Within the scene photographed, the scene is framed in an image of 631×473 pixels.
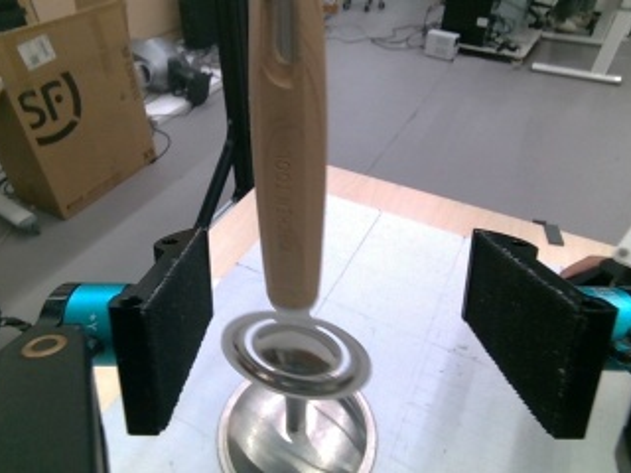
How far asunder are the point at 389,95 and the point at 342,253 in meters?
2.022

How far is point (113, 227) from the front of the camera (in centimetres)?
154.9

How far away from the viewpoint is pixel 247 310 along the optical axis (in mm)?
506

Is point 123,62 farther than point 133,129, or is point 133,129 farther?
point 133,129

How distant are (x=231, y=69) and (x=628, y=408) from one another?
126.1 centimetres

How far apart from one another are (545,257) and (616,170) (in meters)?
1.635

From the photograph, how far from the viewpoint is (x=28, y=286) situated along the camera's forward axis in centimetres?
133.1

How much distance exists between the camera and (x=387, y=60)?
277.5cm

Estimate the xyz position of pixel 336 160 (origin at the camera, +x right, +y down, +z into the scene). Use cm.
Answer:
(9.0, -33.5, 189.8)

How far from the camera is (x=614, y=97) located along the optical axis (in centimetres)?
242.3

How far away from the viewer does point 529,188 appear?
5.819 ft

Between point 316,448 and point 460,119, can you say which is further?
point 460,119

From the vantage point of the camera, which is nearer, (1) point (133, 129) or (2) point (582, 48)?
(1) point (133, 129)

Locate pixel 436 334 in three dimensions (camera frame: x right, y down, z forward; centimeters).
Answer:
(13.7, 11.0, 48.9)

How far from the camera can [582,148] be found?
200.3cm

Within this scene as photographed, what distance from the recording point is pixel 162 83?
226.4 centimetres

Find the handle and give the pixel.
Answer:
(286,178)

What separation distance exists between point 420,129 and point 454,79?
67.3 centimetres
